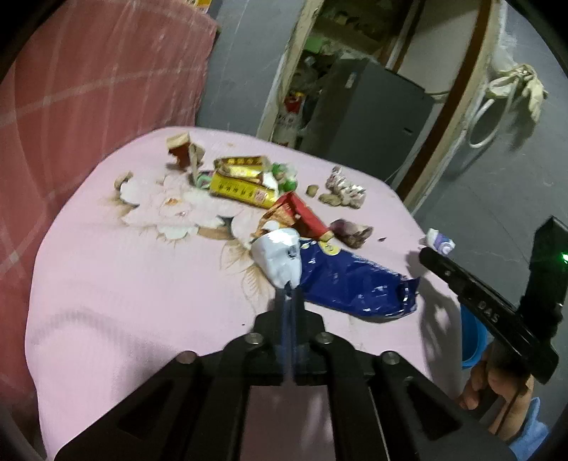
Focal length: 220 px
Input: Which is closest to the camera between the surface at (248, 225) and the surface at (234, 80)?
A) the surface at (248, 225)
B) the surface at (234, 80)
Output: A)
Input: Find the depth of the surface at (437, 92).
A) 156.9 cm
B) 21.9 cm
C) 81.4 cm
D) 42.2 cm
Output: C)
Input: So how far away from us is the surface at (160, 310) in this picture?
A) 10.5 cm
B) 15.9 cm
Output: A)
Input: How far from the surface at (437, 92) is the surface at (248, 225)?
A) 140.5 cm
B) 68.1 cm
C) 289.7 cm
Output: A)
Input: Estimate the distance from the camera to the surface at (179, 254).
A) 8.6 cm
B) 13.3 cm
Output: B)
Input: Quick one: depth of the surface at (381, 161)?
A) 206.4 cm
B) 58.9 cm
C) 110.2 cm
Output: C)
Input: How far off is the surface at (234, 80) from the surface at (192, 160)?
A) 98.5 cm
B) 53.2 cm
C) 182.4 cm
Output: B)
